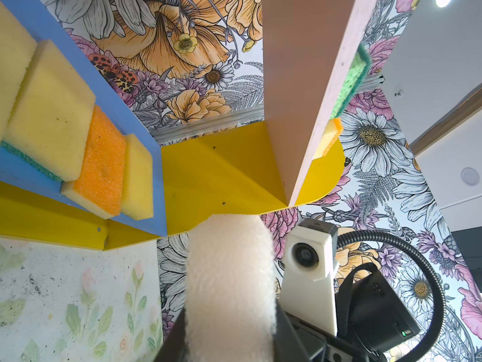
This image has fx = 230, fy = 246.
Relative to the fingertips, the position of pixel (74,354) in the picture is lower.
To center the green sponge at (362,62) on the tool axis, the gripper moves 4 in right and 3 in up.
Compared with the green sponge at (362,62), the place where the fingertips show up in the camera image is lower.
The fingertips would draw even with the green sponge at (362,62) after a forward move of 4 in.
